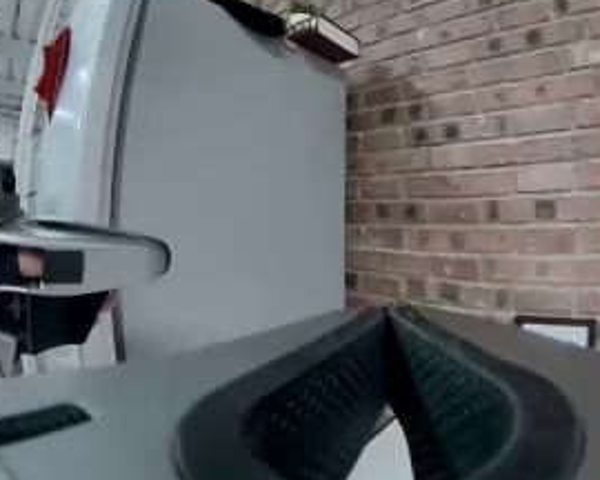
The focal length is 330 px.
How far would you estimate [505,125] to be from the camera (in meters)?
0.553

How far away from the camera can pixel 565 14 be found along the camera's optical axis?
1.381 feet

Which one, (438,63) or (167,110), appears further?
(438,63)

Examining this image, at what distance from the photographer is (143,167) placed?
45.1 centimetres

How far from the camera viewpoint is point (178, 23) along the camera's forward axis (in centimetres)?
44.3

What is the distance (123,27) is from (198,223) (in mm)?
294

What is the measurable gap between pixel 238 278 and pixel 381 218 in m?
0.372

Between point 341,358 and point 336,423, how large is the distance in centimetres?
1.8

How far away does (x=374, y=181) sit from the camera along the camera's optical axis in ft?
2.612

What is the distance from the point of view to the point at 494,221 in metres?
0.600

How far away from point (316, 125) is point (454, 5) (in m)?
0.431

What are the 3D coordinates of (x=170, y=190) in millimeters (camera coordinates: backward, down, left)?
(-483, -64, 185)

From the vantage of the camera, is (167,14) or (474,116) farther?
(474,116)

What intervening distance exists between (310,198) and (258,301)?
223mm

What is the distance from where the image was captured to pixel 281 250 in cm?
65.4

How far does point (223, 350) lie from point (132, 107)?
1.456 feet

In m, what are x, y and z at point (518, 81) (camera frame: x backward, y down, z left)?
(-0.517, -0.298, -0.424)

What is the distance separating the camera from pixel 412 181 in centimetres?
72.3

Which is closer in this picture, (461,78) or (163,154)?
(163,154)

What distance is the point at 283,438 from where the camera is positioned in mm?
71

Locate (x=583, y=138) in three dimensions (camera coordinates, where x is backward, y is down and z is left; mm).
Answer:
(-452, -157, -504)
